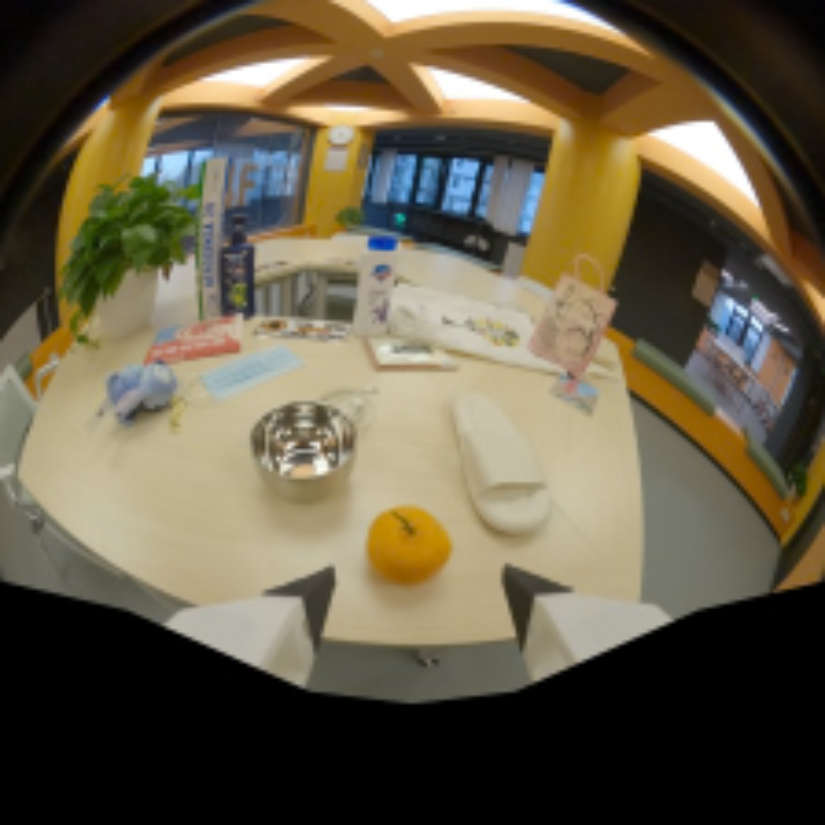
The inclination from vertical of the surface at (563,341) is 21 deg.
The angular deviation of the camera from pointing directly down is 52 deg.
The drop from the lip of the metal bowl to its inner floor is 5.3cm.
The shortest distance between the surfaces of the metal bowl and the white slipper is 12.9cm.
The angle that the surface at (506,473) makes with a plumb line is 80 deg.
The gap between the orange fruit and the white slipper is 8.1cm.
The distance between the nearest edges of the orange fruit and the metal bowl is 5.2cm.
